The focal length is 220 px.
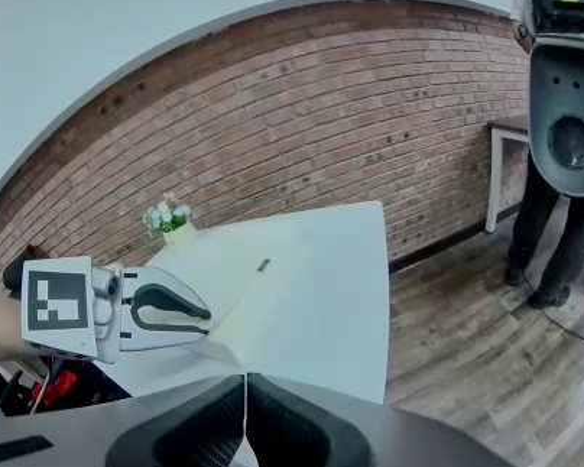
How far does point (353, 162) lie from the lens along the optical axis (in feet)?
3.442

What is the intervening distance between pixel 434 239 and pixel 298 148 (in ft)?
3.514

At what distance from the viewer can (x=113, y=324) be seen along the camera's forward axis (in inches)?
6.18

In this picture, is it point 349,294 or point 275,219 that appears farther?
point 275,219

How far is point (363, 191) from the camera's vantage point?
1121mm

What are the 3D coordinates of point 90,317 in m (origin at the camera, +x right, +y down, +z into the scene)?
(-0.168, 0.066, 0.127)

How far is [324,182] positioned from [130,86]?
93.6 cm

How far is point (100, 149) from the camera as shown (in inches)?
28.32

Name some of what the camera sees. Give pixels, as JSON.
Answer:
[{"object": "folder", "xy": [242, 292]}]

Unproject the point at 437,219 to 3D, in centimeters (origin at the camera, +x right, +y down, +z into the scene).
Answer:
(91.3, -11.2, 132.1)

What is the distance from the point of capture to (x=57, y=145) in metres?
0.633

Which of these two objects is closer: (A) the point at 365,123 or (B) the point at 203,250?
(B) the point at 203,250

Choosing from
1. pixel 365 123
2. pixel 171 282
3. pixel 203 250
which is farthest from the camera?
pixel 365 123

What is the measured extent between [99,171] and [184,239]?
56.6 centimetres

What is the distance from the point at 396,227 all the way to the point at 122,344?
1.355m

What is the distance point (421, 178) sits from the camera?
1176 millimetres

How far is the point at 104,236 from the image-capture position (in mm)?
852

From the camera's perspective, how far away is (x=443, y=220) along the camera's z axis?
133.9 cm
